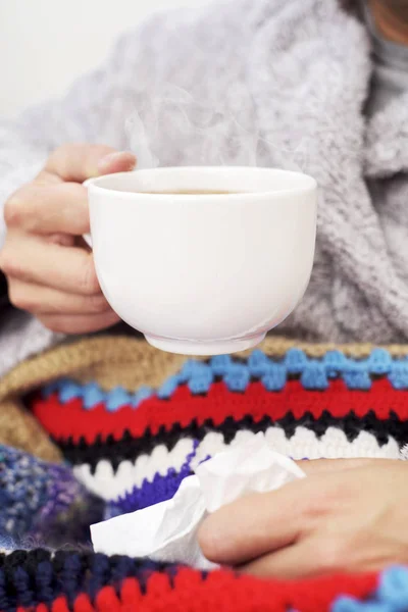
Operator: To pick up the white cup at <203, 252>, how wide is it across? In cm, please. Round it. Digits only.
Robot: 10
